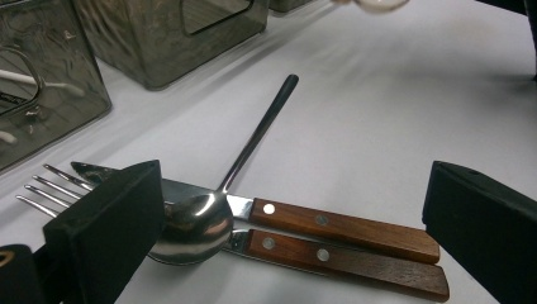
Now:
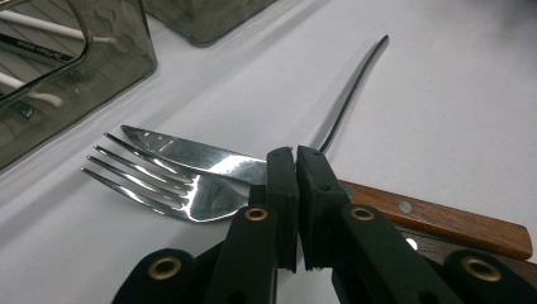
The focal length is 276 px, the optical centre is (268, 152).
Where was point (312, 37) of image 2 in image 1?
[256, 80]
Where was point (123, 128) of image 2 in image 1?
[71, 163]
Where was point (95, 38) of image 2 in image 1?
[47, 83]
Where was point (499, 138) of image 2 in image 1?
[422, 160]
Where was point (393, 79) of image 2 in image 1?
[327, 112]
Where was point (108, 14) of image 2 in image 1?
[60, 64]
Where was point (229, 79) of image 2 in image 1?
[177, 116]
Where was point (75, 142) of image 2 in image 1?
[25, 174]
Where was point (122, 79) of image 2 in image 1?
[75, 118]
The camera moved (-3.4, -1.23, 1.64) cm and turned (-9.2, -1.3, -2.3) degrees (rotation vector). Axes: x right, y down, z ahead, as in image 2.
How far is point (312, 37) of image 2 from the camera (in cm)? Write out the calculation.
Match in image 1: (256, 80)
Lens distortion: small
Corrected for the turn = (256, 80) rotated by (9.2, 1.3, 2.3) degrees = (266, 30)
Shift in x = 266 - 312 = -46 px
Pixels from centre = 266 - 268 = -2 px
Depth = (focal length * move right - pixels from centre * move ahead) / shift = (276 * (-3.4) - (-2) * 1.64) / (-46) = (-938.4 - (-3.28)) / (-46) = -935.12 / (-46) = 20.3 cm
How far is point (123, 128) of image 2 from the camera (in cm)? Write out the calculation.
Match in image 1: (71, 163)
Lens distortion: small
Corrected for the turn = (71, 163) rotated by (9.2, 1.3, 2.3) degrees = (79, 111)
Shift in x = 79 - 123 = -44 px
Pixels from centre = 79 - 268 = -189 px
Depth = (focal length * move right - pixels from centre * move ahead) / shift = (276 * (-3.4) - (-189) * 1.64) / (-44) = (-938.4 - (-309.96)) / (-44) = -628.44 / (-44) = 14.3 cm
